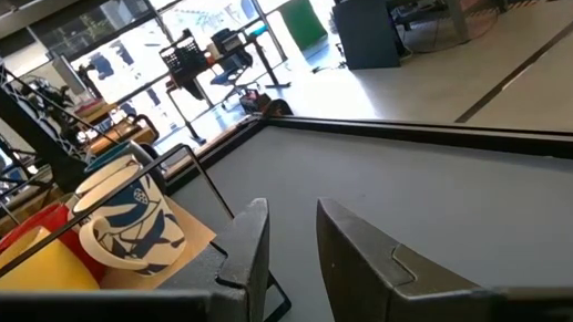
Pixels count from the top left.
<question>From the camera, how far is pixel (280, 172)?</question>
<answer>Somewhere near 583 mm.</answer>
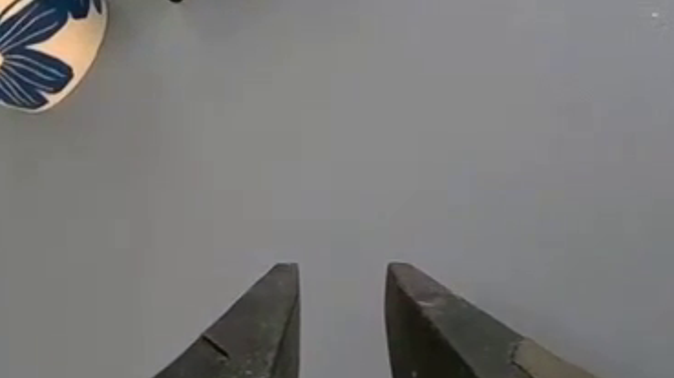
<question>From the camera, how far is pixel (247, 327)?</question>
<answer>Somewhere near 77 mm.</answer>
